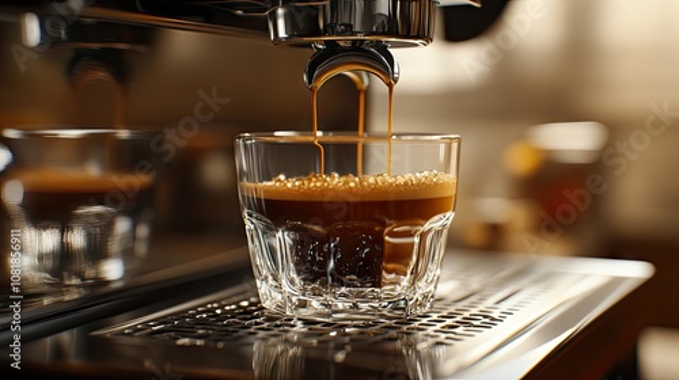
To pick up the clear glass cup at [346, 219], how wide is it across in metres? 0.07 meters
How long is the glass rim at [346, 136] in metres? 0.08 meters
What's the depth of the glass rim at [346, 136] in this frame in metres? 0.48 meters
